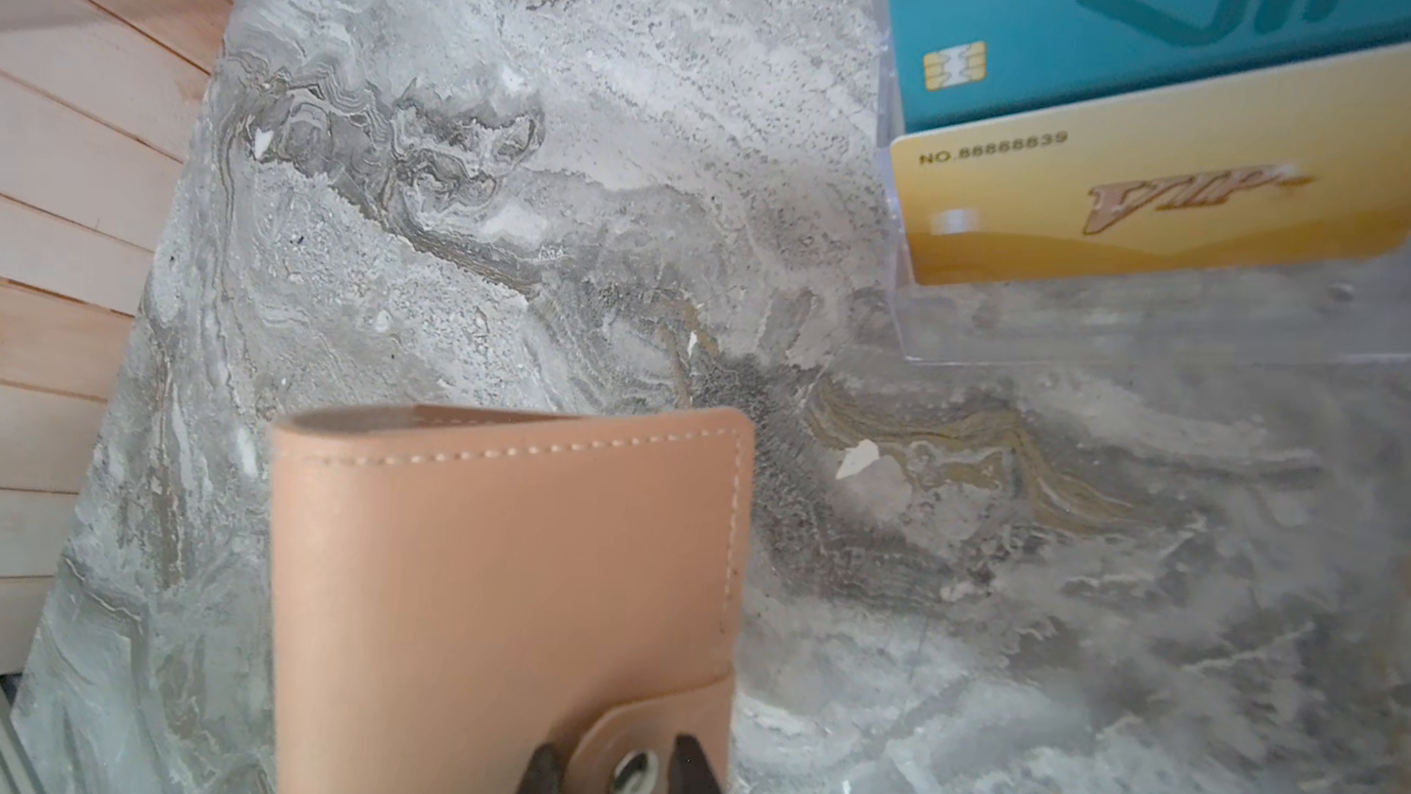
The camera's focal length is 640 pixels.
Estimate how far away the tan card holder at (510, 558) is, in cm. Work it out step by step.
Real size ≈ 6.3 cm
Edge pixels: (275, 698), (731, 698)
Size in the image = 731 - 275 = 456 px
Depth = focal length * real size / size in the image = 640 * 6.3 / 456 = 8.8 cm
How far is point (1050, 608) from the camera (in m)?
0.146
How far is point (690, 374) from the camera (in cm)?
20.6
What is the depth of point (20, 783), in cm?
41.1
